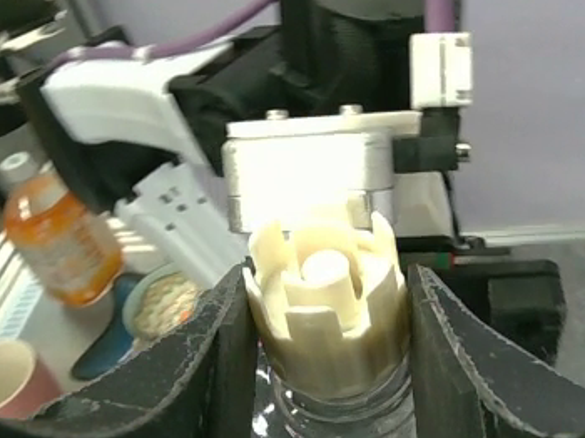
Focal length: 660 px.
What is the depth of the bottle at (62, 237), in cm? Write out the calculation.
Actual size ~ 19.6 cm
Edges: (4, 161), (104, 293)
Size in pixels = sqrt((104 - 4)**2 + (293 - 161)**2) = 166 px
Depth = focal length * actual size / size in pixels = 660 * 19.6 / 166 = 77.9 cm
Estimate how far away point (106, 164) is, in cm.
48.3
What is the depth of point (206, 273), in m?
0.513
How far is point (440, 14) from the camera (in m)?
0.165
